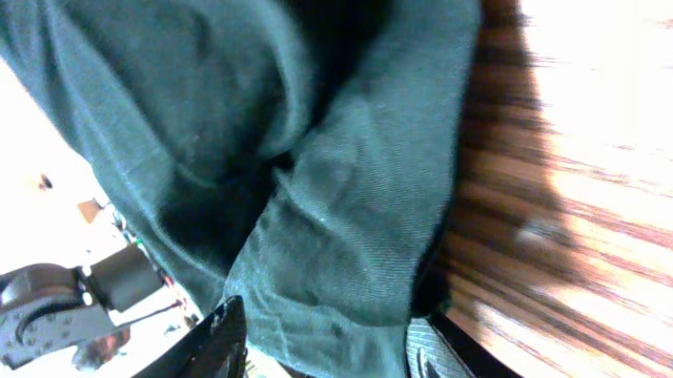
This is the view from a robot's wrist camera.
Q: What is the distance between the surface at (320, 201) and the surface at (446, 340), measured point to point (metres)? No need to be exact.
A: roughly 0.05 m
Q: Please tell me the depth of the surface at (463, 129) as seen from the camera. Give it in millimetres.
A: I'd say 74 mm.
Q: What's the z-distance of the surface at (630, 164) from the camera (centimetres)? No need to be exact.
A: The depth is 6 cm.
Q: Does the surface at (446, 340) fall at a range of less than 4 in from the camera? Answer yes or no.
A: Yes.
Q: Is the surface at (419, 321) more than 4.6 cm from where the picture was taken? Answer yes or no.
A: Yes.
